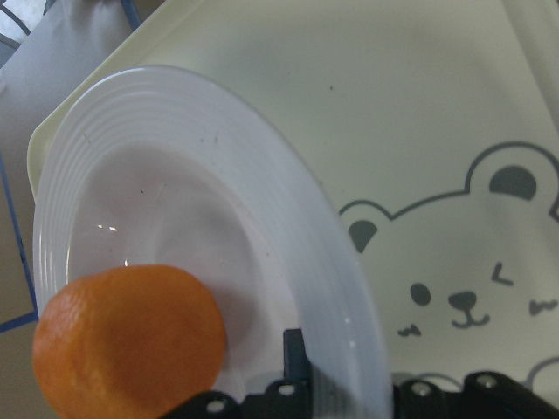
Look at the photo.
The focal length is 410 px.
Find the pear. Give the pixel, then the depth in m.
pear not found
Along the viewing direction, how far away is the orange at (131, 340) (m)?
around 0.145 metres
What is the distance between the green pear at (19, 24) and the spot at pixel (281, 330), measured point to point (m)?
can't see any green pear
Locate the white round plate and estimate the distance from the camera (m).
(219, 148), 0.133 metres
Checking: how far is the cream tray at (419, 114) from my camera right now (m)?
around 0.183 metres
